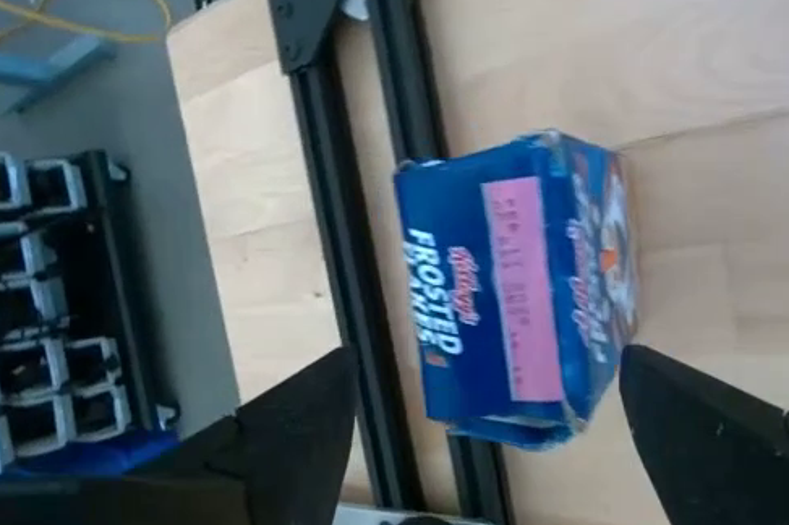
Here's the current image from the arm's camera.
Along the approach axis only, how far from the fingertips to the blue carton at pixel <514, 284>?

Looks like 0.8 inches.

